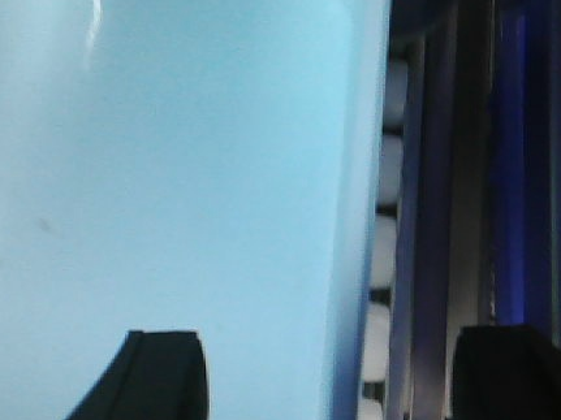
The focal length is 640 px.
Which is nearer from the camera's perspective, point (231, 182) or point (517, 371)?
point (517, 371)

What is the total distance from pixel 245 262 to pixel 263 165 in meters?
0.032

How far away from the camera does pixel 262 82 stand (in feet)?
0.706

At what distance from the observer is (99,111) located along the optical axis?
0.215m

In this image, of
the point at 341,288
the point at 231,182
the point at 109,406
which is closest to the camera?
the point at 109,406

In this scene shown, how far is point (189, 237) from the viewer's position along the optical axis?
0.207 m

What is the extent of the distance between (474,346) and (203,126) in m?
0.133

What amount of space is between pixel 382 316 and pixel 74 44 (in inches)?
5.61

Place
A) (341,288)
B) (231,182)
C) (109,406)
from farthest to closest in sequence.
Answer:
1. (231,182)
2. (341,288)
3. (109,406)

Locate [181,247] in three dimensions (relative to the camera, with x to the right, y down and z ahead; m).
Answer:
(-0.031, 0.012, 0.206)

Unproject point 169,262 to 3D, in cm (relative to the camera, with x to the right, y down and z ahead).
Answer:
(-3.5, 1.6, 20.5)

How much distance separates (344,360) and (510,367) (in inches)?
1.81

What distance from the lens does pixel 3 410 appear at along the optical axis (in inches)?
8.26

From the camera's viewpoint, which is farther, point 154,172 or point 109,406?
point 154,172

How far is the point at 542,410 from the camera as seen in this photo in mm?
86

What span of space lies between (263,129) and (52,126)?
69 millimetres

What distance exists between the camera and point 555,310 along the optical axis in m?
0.221

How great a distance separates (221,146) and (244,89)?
0.068 feet

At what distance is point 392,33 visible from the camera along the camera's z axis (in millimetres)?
229

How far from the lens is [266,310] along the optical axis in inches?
8.20

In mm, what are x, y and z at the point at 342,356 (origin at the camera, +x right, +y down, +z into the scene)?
(13, 31, 136)

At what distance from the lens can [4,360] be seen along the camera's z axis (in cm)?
20.9
